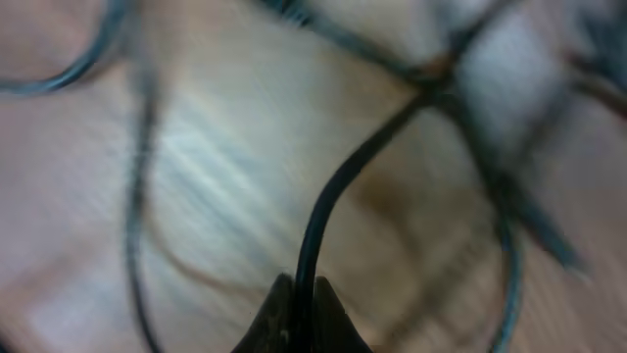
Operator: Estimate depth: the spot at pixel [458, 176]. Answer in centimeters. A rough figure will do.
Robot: 12 cm
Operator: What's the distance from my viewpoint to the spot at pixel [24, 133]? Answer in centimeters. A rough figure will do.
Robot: 15 cm
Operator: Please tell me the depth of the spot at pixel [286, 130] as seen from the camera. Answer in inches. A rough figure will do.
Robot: 5 in
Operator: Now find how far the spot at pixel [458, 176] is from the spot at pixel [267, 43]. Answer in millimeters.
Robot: 88 mm
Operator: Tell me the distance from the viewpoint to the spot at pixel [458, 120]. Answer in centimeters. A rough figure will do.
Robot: 12 cm
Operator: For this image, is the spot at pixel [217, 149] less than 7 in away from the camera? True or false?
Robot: true
